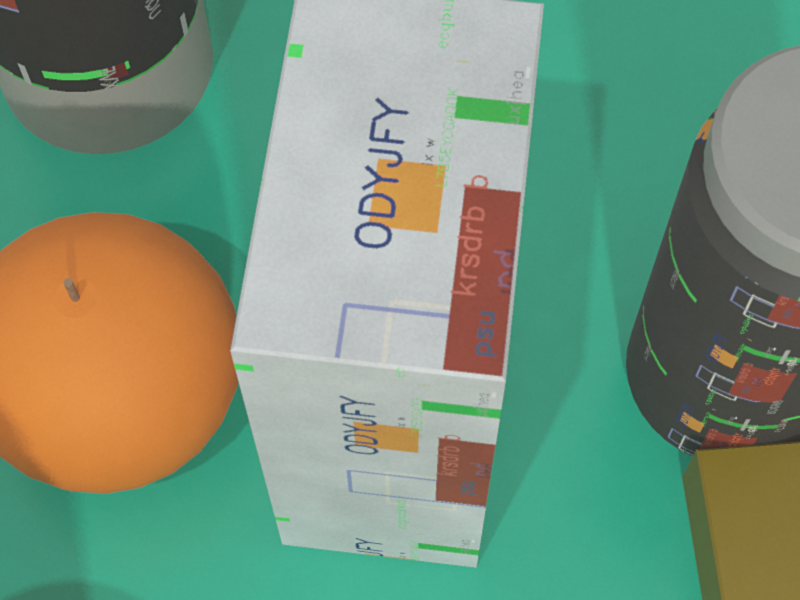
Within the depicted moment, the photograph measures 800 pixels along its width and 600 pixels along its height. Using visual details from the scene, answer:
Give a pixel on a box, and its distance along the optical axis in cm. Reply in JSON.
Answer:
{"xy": [388, 271], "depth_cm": 34.4}

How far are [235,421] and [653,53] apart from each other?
0.201 metres

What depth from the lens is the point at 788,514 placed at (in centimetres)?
45.2

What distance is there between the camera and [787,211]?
0.360m

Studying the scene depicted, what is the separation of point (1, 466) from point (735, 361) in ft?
0.761

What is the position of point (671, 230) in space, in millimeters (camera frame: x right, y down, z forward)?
(72, -19, 410)

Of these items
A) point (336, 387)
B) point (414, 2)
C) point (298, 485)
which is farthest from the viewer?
point (298, 485)

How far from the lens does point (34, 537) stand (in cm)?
47.9

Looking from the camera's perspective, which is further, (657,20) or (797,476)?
(657,20)

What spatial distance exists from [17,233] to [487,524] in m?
0.188

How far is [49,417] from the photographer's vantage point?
426mm

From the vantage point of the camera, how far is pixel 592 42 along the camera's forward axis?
55.5 cm

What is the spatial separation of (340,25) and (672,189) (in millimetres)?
194

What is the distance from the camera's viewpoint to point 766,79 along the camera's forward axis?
375mm

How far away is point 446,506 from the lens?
42.1 centimetres

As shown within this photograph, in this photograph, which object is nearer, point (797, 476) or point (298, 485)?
point (298, 485)

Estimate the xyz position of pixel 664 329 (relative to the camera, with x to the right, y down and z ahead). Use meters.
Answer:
(0.075, 0.008, 0.436)

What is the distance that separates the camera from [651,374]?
464 mm
